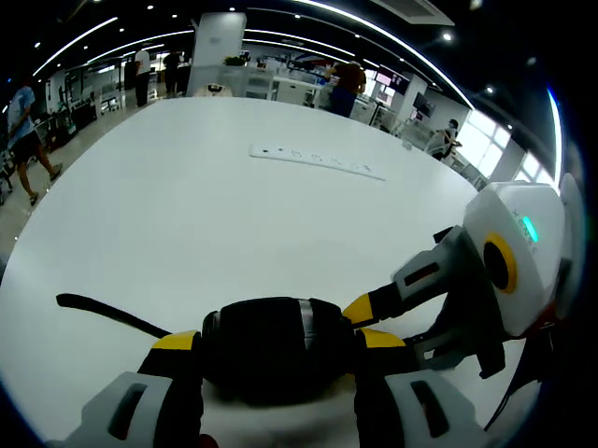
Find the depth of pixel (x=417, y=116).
3106mm.

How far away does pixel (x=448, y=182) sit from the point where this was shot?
685mm.

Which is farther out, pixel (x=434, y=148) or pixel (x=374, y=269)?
Pixel (x=434, y=148).

